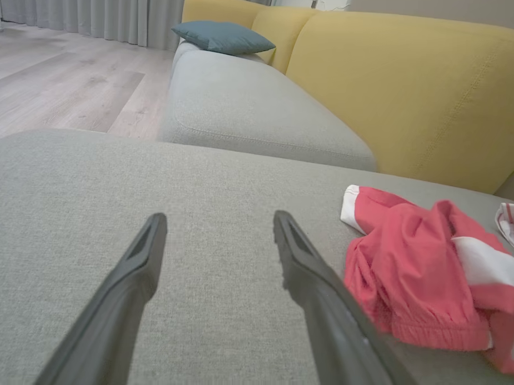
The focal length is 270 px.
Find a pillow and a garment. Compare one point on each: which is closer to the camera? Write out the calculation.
Pillow: pixel (226, 38), depth ≈ 150.8 cm
Garment: pixel (442, 288), depth ≈ 18.0 cm
Compare the depths: 18.0 < 150.8
Closer: garment
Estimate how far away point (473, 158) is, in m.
0.618
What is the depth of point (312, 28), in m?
1.288
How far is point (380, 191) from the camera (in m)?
0.335
